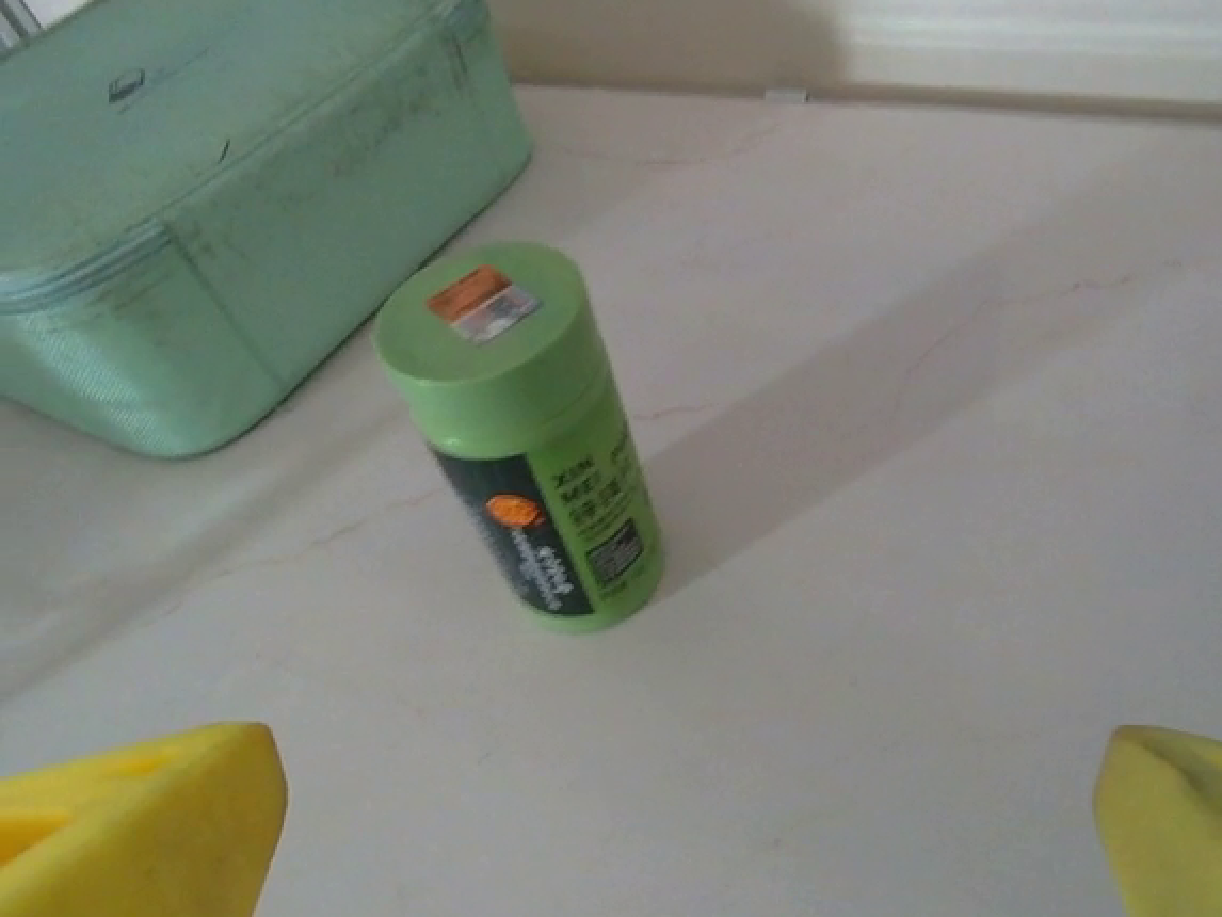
How far does the bottle at (491, 342) lie from the point of view of this shot? Round it. -> 18 centimeters
To grasp the bottle at (491, 342), what opening width is needed? Round it. -> 5 centimeters
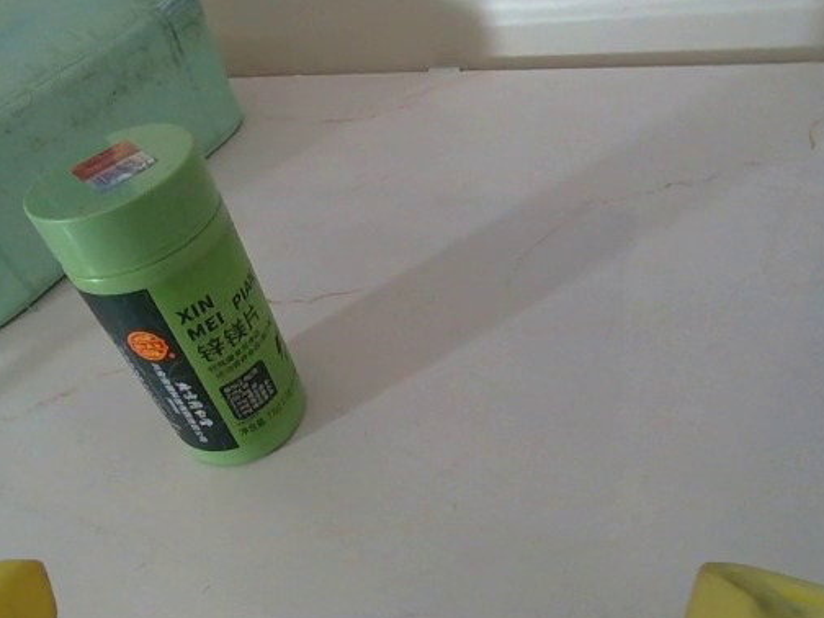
How far does the bottle at (133, 219) lie from the point of view of this shot? Round it. -> 16 centimeters
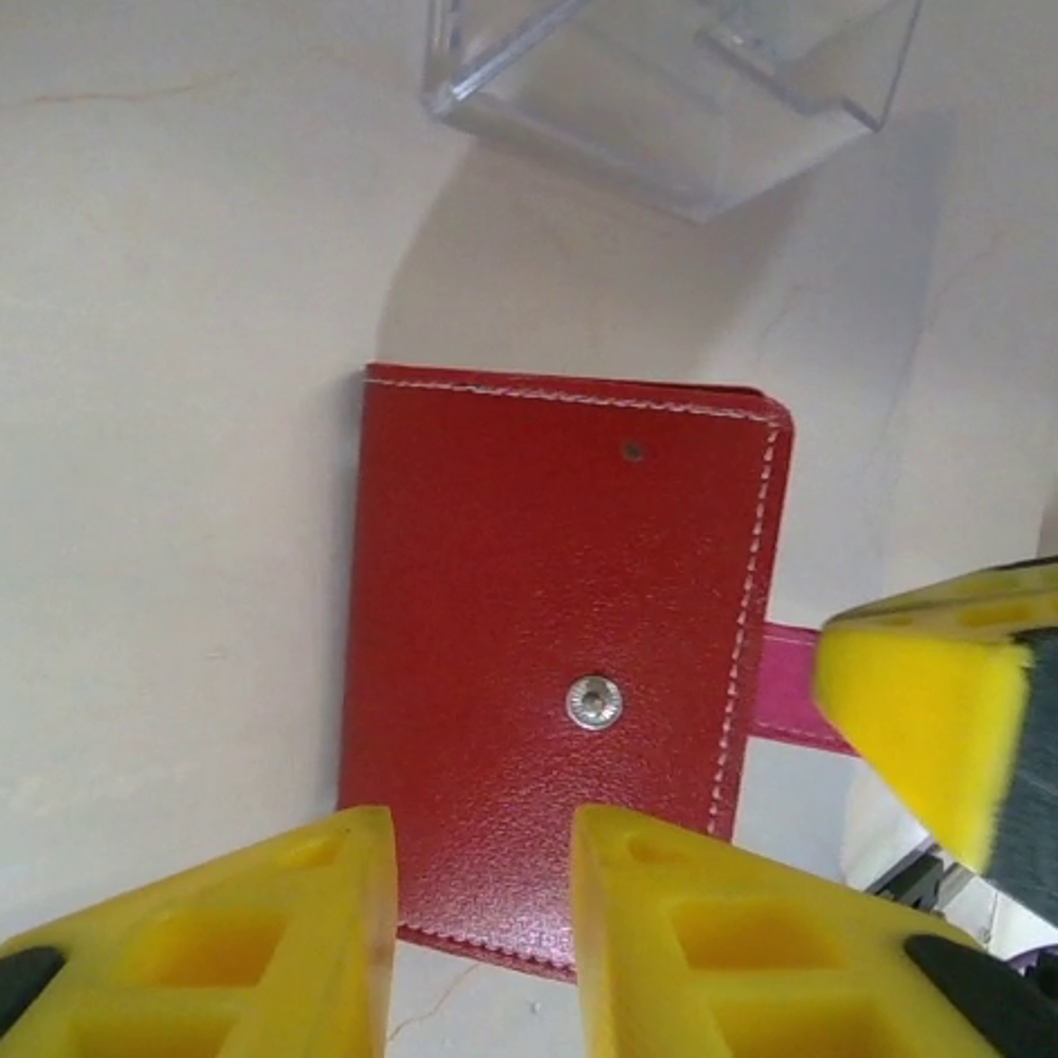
How far does the red card holder at (564, 529) lie from the point of view of this shot? Round it. -> 15 centimeters
